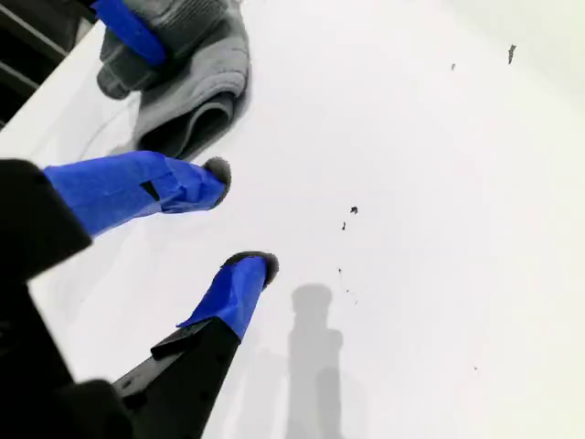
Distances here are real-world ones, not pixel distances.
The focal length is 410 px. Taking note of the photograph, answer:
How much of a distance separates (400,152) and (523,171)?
0.164 ft

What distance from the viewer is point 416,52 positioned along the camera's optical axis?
202mm

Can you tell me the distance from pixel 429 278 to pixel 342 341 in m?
0.04

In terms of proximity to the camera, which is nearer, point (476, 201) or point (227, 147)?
point (476, 201)

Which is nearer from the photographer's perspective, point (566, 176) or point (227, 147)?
point (566, 176)

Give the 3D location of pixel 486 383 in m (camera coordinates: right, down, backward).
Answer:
(0.060, 0.051, -0.130)

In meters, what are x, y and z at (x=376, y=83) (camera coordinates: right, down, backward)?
(0.040, -0.068, -0.209)

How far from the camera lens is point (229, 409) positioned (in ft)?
0.58

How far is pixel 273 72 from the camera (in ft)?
0.86

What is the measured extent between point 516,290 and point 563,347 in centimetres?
2.1

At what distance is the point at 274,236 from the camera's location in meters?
0.20

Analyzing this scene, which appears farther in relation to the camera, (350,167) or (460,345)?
(350,167)

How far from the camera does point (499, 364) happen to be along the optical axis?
0.13m

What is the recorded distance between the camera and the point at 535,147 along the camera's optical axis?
152 millimetres

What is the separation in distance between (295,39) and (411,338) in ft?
0.65

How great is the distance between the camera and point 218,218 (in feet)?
0.76

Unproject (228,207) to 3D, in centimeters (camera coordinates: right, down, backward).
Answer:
(-3.8, -0.7, -23.2)

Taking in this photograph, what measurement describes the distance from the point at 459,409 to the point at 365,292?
52 mm

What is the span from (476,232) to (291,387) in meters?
0.09

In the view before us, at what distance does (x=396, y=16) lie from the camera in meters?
0.22

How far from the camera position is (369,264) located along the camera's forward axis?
170 mm
